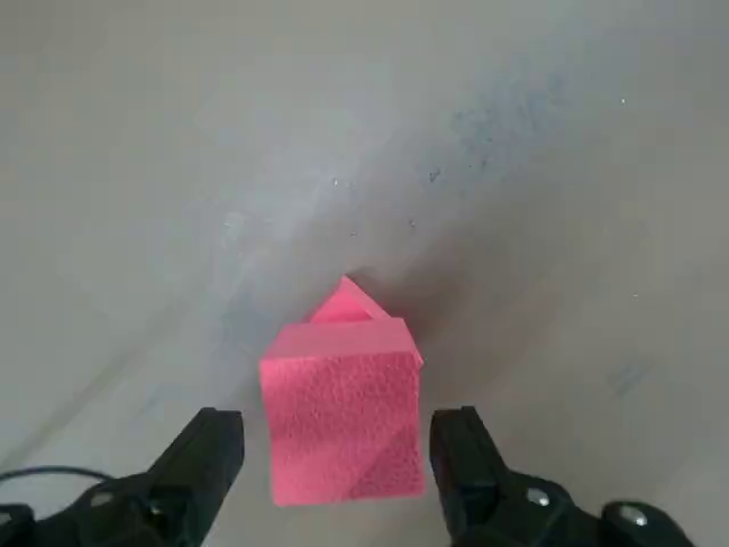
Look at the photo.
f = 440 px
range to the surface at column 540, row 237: 28 cm
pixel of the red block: column 341, row 416
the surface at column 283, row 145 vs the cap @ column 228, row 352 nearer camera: no cap in this image
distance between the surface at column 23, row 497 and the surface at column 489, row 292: 34 cm
